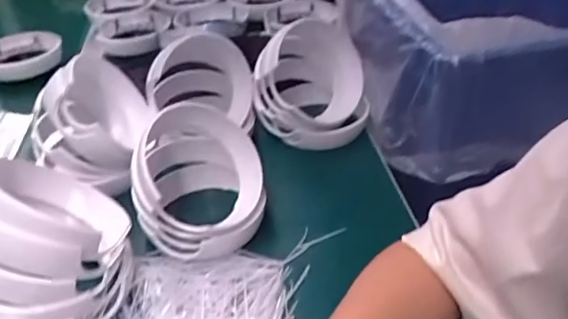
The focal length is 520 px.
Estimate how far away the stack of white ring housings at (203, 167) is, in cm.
47.6
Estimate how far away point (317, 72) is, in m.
0.551
